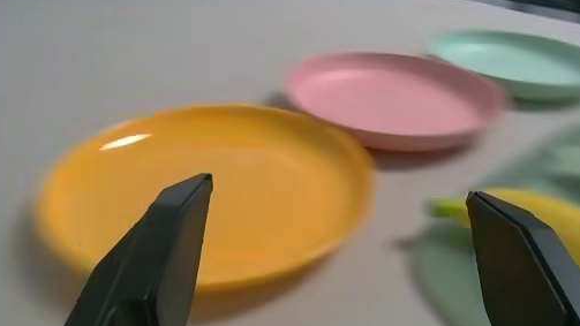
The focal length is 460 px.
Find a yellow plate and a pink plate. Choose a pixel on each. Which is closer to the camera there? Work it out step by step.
Yellow plate: at (293, 181), depth ≈ 32.6 cm
Pink plate: at (400, 103), depth ≈ 43.1 cm
Depths: 32.6 < 43.1
Closer: yellow plate
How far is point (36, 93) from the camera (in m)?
0.451
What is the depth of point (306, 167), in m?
0.339
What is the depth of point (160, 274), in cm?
8.4
